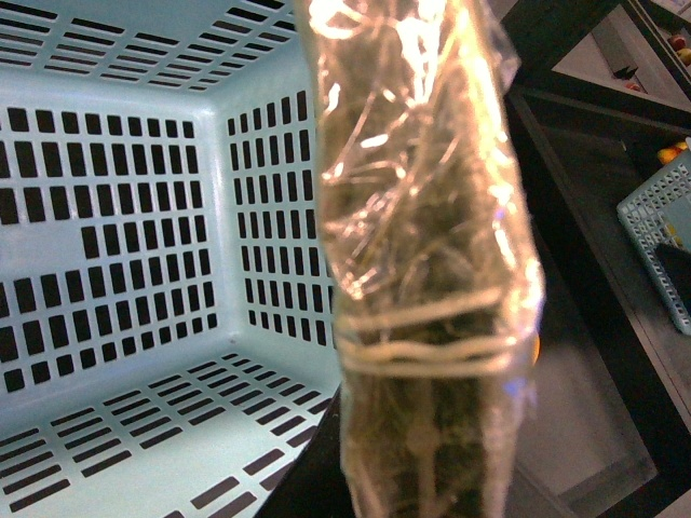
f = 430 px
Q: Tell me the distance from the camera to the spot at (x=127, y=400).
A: It's roughly 282 millimeters from the lens.
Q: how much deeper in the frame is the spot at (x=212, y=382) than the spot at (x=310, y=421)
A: Depth difference is 46 millimeters.
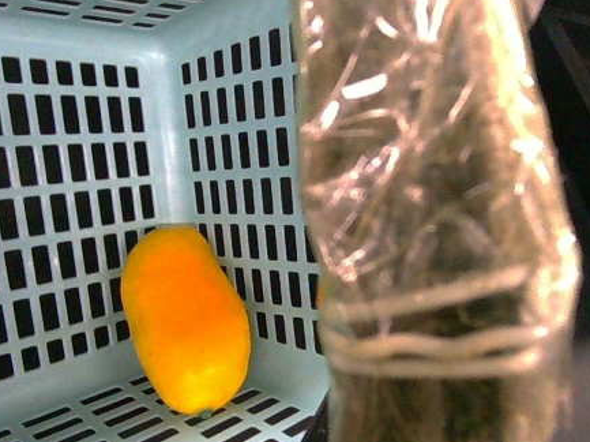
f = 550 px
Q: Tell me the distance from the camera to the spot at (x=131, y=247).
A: It's roughly 337 millimeters from the lens.
